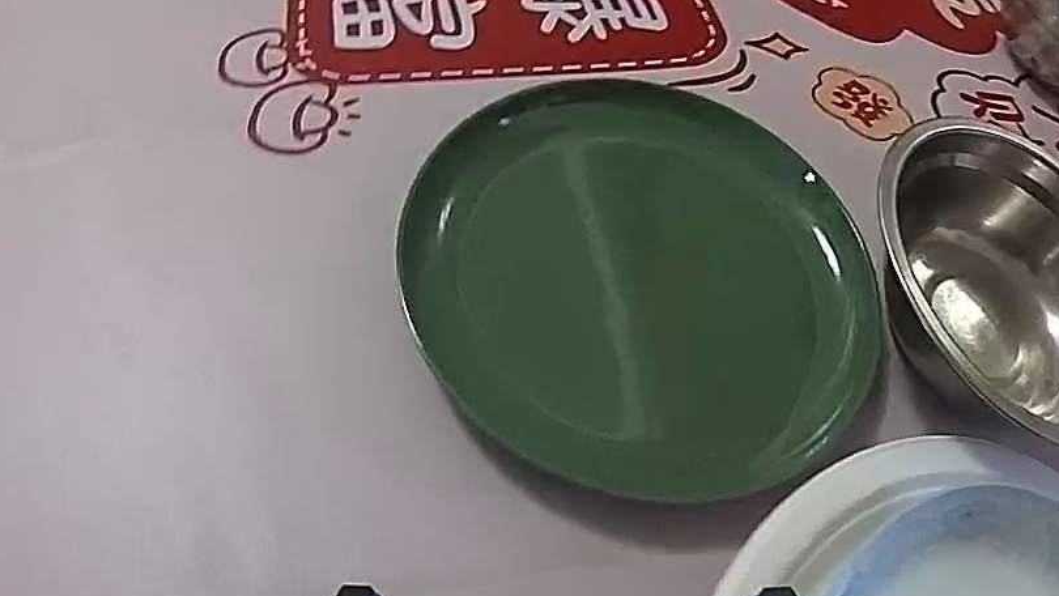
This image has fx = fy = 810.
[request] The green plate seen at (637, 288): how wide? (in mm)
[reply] 175
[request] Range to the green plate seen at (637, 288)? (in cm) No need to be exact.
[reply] 28
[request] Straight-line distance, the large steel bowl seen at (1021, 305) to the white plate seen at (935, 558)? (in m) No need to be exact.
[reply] 0.15
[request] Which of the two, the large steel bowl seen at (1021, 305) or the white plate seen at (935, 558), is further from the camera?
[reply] large steel bowl
